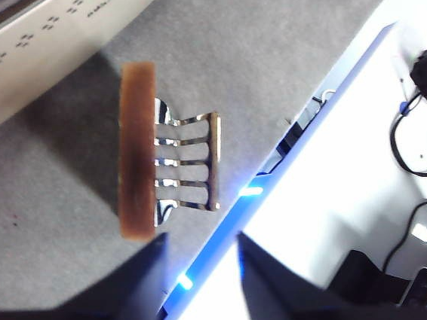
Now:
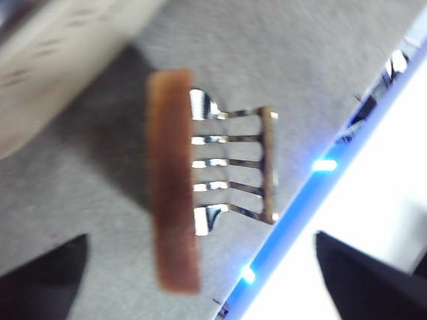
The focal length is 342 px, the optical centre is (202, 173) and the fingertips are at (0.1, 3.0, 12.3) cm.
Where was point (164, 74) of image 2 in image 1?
[134, 62]
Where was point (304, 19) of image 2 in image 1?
[246, 52]
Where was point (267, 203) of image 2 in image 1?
[212, 194]
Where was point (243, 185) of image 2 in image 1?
[192, 182]
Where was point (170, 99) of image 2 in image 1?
[140, 81]
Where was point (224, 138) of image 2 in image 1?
[177, 142]
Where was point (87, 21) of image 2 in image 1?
[74, 12]
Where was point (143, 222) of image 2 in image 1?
[100, 210]
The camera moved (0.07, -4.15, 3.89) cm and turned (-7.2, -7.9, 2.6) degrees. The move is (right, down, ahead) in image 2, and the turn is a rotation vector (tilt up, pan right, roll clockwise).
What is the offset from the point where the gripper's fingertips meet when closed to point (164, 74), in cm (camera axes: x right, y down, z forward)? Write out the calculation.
Match in image 1: (134, 62)
Lens distortion: small
With the camera's turn undone = (134, 62) rotated by (7.2, 7.9, -2.6) degrees = (174, 17)
Parallax in y = 17 − 74 = -57 px
Pixels from centre = 17 − 173 = -156 px
Depth = (focal length × move down − pixels from centre × move ahead) ÷ parallax = (342 × (-4.15) − (-156) × 3.89) ÷ (-57) = (-1419.3 − (-606.84)) ÷ (-57) = -812.46 ÷ (-57) = 14.3 cm
Right of the camera = (x − centre x) × depth ÷ focal length = (164 − 202) × 14.3 ÷ 342 = -1.6 cm
Down from the camera = (y − centre y) × depth ÷ focal length = (74 − 173) × 14.3 ÷ 342 = -4.1 cm
Offset = (right, down, depth) − fingertips = (-1.6, -4.1, 14.3) − (0.1, 3.0, 12.3) = (-1.7, -7.1, 2.0) cm
Between the fingers? no
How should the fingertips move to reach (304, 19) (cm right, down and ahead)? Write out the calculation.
Match in image 1: (246, 52)
Lens distortion: small
With the camera's turn undone = (246, 52) rotated by (7.2, 7.9, -2.6) degrees = (292, -6)
Parallax in y = -6 − 19 = -25 px
Pixels from centre = -6 − 173 = -179 px
Depth = (focal length × move down − pixels from centre × move ahead) ÷ parallax = (342 × (-4.15) − (-179) × 3.89) ÷ (-25) = (-1419.3 − (-696.31)) ÷ (-25) = -722.99 ÷ (-25) = 28.9 cm
Right of the camera = (x − centre x) × depth ÷ focal length = (304 − 202) × 28.9 ÷ 342 = 8.6 cm
Down from the camera = (y − centre y) × depth ÷ focal length = (19 − 173) × 28.9 ÷ 342 = -13.0 cm
Offset = (right, down, depth) − fingertips = (8.6, -13.0, 28.9) − (0.1, 3.0, 12.3) = (8.5, -16.0, 16.6) cm
Between the fingers? no
